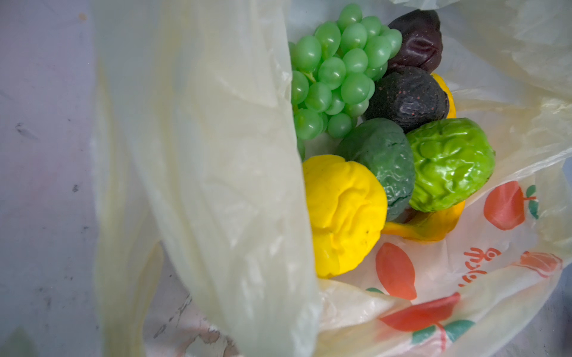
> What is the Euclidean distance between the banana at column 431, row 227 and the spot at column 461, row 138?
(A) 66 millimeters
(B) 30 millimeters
A
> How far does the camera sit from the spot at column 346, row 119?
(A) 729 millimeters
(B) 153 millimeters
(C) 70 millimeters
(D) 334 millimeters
B
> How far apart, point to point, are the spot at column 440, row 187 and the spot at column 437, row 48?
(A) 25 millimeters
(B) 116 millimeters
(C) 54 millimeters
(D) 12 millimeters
B
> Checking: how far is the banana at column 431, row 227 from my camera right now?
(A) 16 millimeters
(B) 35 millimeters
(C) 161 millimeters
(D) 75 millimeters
C
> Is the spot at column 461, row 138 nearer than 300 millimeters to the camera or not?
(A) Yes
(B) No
A
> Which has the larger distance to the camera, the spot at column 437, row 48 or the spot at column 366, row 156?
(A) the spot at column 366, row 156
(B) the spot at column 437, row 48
B
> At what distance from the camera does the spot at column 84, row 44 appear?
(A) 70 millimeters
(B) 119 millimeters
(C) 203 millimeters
B
